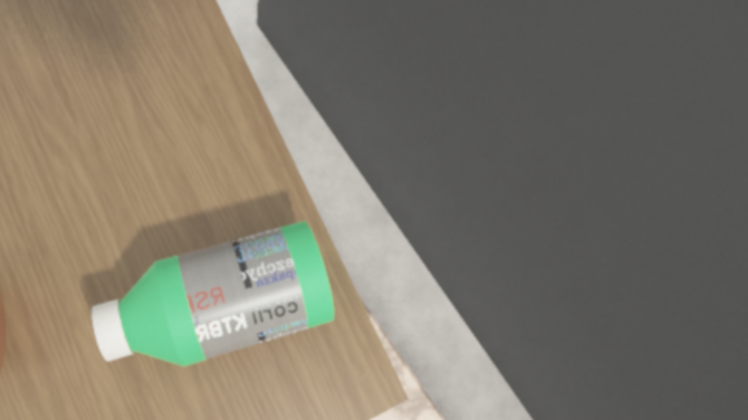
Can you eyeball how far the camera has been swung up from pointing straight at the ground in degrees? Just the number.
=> 15
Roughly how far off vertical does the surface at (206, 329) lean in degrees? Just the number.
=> 60
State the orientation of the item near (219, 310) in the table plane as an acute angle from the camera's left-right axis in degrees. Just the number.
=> 17
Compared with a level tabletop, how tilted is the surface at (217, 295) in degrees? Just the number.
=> 1
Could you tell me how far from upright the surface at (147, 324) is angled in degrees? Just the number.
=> 54
